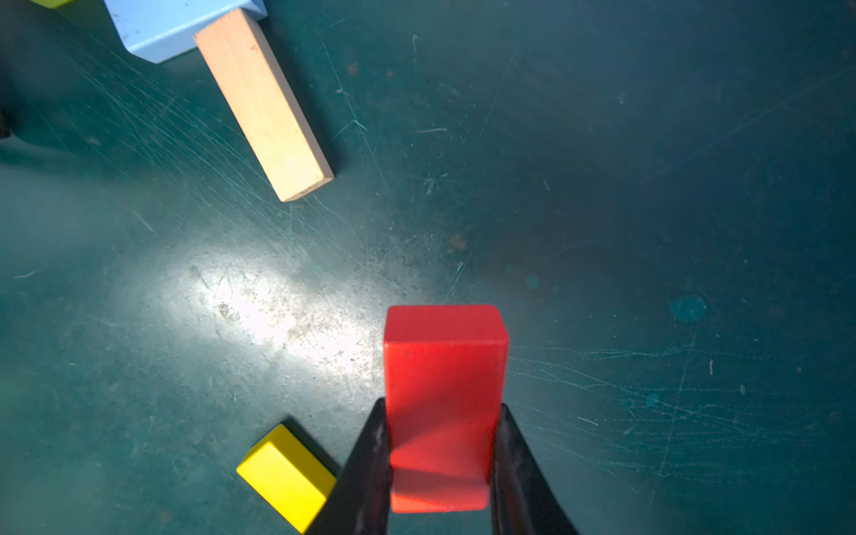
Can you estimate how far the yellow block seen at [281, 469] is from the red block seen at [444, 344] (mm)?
The yellow block seen at [281, 469] lies at a distance from the red block seen at [444, 344] of about 162 mm.

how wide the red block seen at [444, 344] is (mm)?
The estimated width of the red block seen at [444, 344] is 29 mm.

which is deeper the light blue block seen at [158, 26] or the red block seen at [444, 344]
Of the light blue block seen at [158, 26] and the red block seen at [444, 344], the more distant from the viewpoint is the light blue block.

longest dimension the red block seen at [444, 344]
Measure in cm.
Tip to tip, the red block seen at [444, 344] measures about 5.8 cm.

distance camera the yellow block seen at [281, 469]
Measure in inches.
The estimated depth of the yellow block seen at [281, 469] from the camera is 6.7 in.

